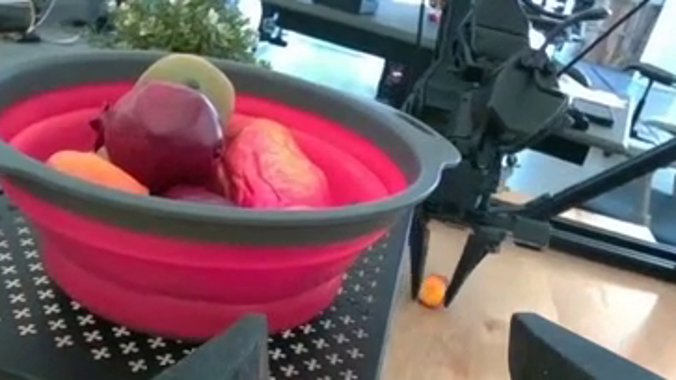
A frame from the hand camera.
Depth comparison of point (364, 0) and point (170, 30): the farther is point (364, 0).
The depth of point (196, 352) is 8.7 cm.
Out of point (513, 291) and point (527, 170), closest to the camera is point (513, 291).
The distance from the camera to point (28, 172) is 18.0 cm.
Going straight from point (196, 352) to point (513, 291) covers 58.6 cm.
